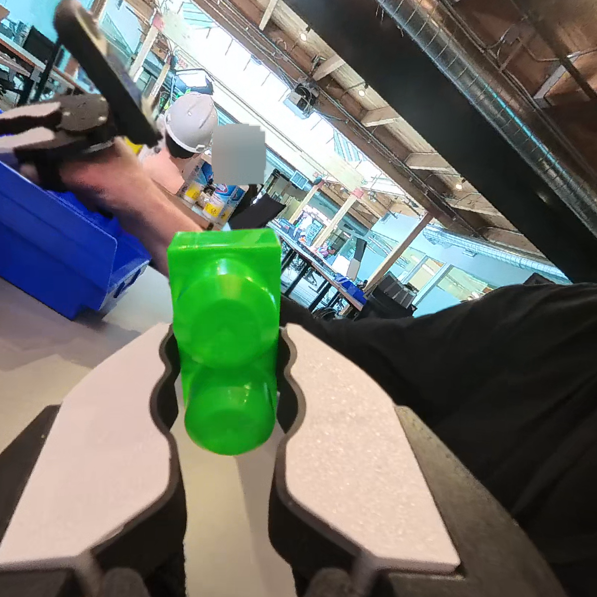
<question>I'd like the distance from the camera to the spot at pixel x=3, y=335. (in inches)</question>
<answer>11.5 inches</answer>
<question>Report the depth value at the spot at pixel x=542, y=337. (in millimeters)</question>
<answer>451 millimeters</answer>
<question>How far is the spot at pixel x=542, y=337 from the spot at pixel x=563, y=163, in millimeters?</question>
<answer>4587 millimeters</answer>
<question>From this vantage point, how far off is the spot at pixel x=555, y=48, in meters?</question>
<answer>3.565 meters</answer>
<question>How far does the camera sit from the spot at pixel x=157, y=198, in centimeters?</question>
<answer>44.5 centimeters</answer>
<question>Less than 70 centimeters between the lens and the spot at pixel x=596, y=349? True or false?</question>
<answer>true</answer>
